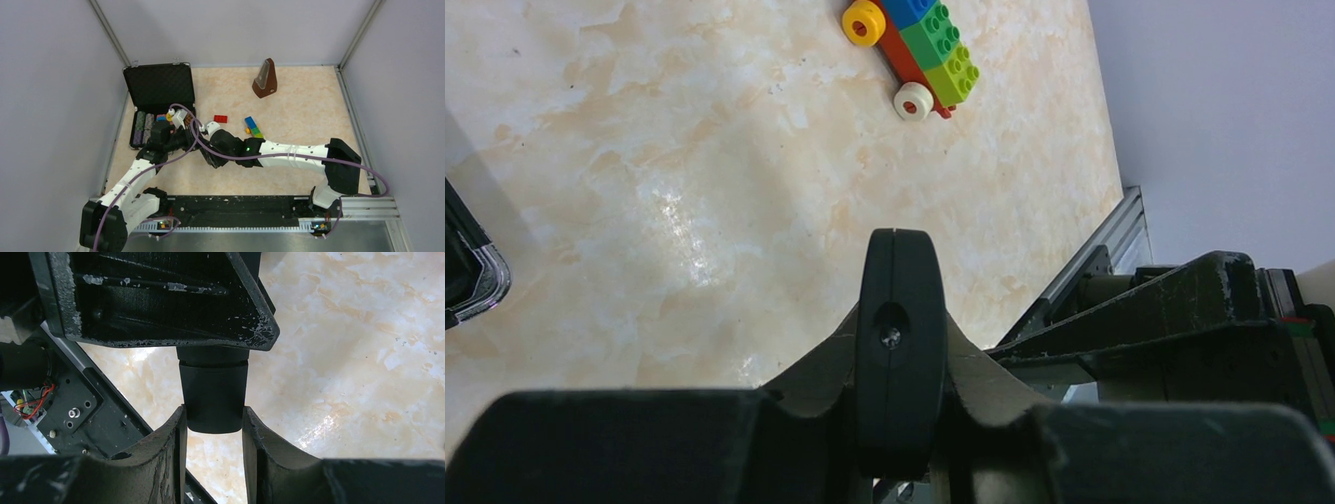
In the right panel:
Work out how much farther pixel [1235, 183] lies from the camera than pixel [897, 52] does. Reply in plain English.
Something like 35.6 centimetres.
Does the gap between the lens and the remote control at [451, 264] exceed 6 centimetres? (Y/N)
Y.
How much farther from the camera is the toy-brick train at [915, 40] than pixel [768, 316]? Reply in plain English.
4.4 centimetres.
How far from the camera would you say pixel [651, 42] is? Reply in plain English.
About 22.5 centimetres.
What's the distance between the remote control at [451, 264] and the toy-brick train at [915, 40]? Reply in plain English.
About 26.7 centimetres.
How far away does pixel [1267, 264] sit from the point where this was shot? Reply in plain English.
The camera is 69.8 centimetres from pixel [1267, 264].
